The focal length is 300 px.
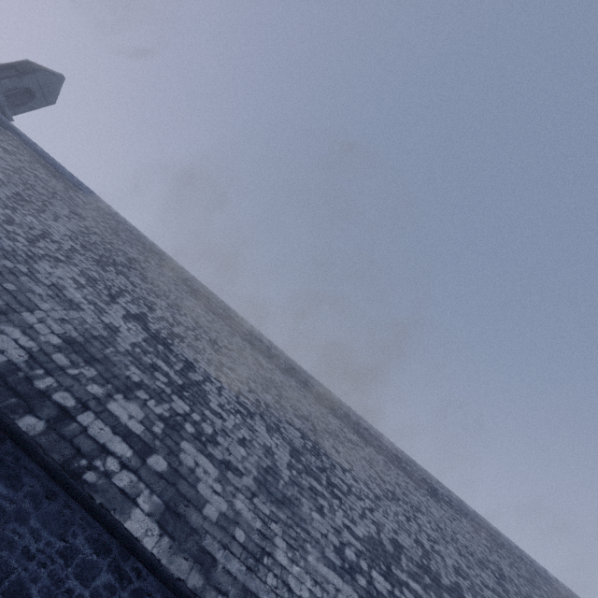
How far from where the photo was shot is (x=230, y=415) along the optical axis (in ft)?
24.7

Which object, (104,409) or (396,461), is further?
(396,461)

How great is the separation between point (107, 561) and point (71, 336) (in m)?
4.11

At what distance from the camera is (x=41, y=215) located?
932 centimetres

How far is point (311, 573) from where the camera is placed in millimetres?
5371

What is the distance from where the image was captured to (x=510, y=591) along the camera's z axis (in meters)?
9.16

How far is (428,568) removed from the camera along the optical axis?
24.9 ft

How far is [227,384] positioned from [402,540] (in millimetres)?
6198

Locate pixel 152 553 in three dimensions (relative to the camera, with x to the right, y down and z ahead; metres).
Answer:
(-1.99, 3.46, 4.06)

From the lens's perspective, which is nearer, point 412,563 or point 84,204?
point 412,563

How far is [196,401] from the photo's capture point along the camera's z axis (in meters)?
7.12

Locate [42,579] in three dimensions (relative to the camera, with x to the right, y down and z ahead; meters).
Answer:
(-3.27, 3.58, 3.81)

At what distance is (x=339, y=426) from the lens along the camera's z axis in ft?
36.9

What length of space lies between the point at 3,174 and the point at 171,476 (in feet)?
37.4

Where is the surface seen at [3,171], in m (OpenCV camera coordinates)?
(-9.88, -4.26, 9.98)

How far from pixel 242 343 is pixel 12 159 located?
11.1 metres

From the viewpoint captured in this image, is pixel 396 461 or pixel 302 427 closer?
pixel 302 427

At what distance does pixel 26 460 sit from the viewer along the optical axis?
4293 millimetres

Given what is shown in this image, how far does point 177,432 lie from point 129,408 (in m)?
1.03

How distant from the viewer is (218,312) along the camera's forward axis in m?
12.5

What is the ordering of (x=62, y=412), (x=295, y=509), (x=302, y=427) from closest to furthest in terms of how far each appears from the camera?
1. (x=62, y=412)
2. (x=295, y=509)
3. (x=302, y=427)

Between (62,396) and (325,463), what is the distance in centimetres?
667

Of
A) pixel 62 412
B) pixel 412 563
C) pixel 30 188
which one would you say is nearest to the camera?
pixel 62 412
